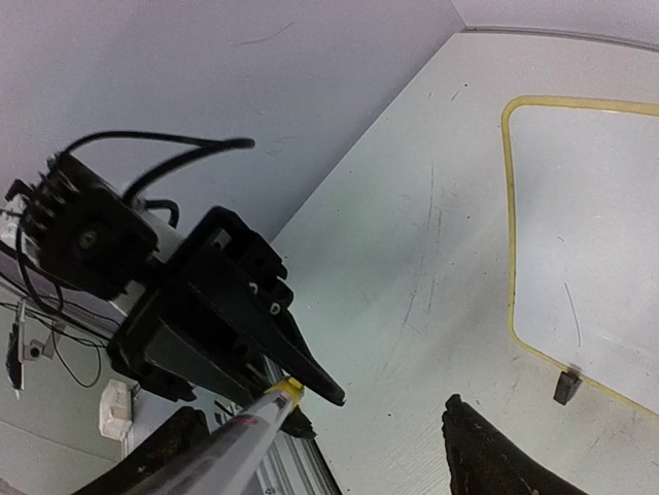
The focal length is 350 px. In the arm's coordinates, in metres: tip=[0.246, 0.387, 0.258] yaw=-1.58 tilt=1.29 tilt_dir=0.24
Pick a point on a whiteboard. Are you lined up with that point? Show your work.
Whiteboard: pixel (582, 157)
Where the gripper would land if it went straight down: (517, 459)
Offset right in the picture ≈ 0.126 m
Offset up in the picture ≈ 0.120 m
Picture right, in the arm's axes = (cos(yaw), sin(yaw)) = (cos(-1.58), sin(-1.58)) = (-0.009, -1.000)
Picture up, in the arm's axes = (-sin(yaw), cos(yaw)) = (1.000, -0.009)
Move = offset right × picture right + offset up × picture up = 0.126 × (-0.009, -1.000) + 0.120 × (1.000, -0.009) = (0.119, -0.127) m
New position = tip + move = (0.246, 0.387) + (0.119, -0.127) = (0.365, 0.260) m
Length of the move = √(0.119² + (-0.127)²) = 0.174 m
Lined up (within 0.02 m)? 0.174 ≥ 0.02, so no
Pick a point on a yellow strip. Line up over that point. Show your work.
Yellow strip: pixel (584, 103)
Where the gripper would land if it went straight down: (517, 459)
Offset right in the picture ≈ 0.140 m
Offset up in the picture ≈ 0.128 m
Picture right, in the arm's axes = (cos(yaw), sin(yaw)) = (cos(-1.58), sin(-1.58)) = (-0.009, -1.000)
Picture up, in the arm's axes = (-sin(yaw), cos(yaw)) = (1.000, -0.009)
Move = offset right × picture right + offset up × picture up = 0.140 × (-0.009, -1.000) + 0.128 × (1.000, -0.009) = (0.127, -0.141) m
New position = tip + move = (0.246, 0.387) + (0.127, -0.141) = (0.373, 0.246) m
Length of the move = √(0.127² + (-0.141)²) = 0.190 m
Lined up to begin with (within 0.02 m)? 0.190 ≥ 0.02, so no
